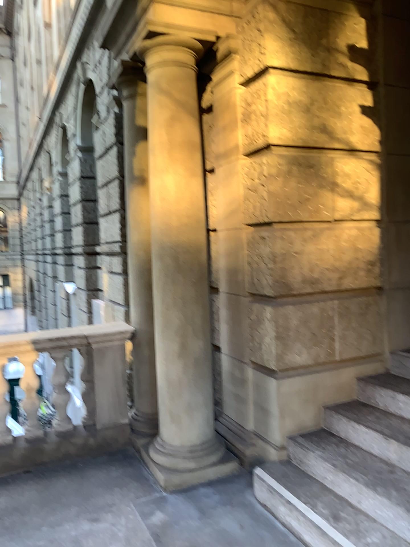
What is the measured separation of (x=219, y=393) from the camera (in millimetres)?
3693

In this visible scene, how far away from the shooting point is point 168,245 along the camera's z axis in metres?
3.16

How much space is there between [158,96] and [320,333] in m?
2.03

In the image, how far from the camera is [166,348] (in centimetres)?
319

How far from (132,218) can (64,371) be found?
4.52 ft

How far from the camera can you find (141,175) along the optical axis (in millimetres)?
3756

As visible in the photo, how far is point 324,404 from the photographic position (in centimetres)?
329

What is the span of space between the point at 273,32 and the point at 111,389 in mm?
2936

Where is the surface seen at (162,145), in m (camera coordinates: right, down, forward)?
(-0.29, -0.85, 3.13)

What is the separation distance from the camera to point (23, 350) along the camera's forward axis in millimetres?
3463

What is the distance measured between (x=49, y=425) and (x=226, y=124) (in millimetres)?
2719

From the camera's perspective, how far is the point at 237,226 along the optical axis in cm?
338

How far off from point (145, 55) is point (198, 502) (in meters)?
3.01

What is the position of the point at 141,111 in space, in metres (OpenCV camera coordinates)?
(-0.52, -1.28, 3.71)

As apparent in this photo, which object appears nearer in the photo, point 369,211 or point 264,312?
point 264,312

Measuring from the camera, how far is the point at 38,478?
10.7 ft

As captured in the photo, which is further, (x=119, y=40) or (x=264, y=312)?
(x=119, y=40)

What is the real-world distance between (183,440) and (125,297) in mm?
1268

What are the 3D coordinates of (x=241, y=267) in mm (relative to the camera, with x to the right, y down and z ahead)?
(276, -3, 3365)

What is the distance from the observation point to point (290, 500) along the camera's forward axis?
2.55m

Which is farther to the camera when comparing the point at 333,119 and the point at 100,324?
the point at 100,324

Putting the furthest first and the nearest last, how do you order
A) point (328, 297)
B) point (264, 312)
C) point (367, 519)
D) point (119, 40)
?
1. point (119, 40)
2. point (328, 297)
3. point (264, 312)
4. point (367, 519)

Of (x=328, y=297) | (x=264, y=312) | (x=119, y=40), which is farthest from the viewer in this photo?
(x=119, y=40)
